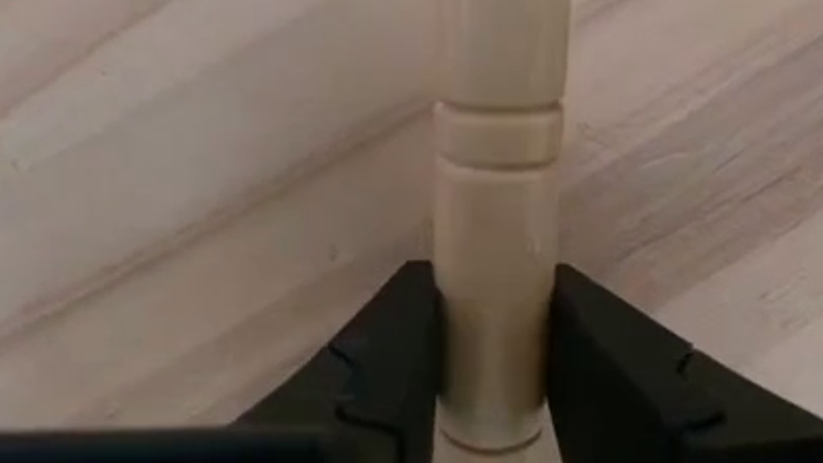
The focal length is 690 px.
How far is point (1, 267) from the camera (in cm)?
10.2
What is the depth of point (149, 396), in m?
0.11
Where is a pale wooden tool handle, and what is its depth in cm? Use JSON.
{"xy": [498, 220], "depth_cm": 8.9}
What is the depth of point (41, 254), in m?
0.10
